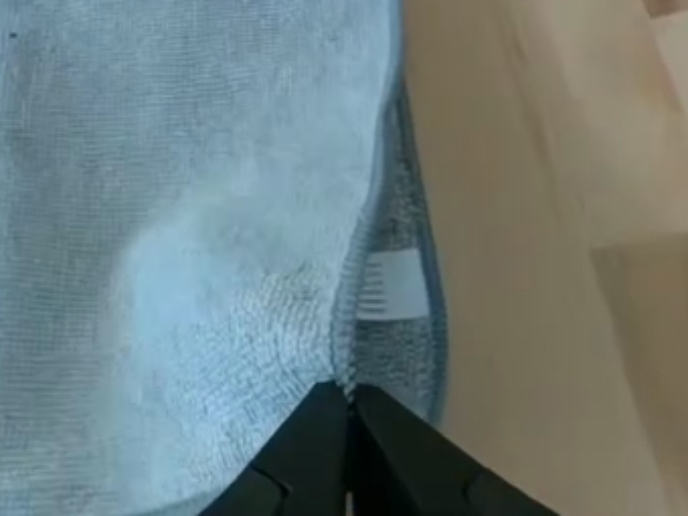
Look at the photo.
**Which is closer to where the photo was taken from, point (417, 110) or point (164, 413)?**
point (164, 413)

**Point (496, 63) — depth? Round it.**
approx. 21 centimeters

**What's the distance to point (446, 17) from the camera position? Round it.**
approx. 22 centimeters

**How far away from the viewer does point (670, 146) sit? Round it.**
approx. 20 centimeters

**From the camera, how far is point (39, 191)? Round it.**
approx. 18 centimeters

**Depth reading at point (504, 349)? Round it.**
approx. 18 centimeters

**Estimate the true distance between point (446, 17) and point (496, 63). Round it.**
approx. 2 centimeters

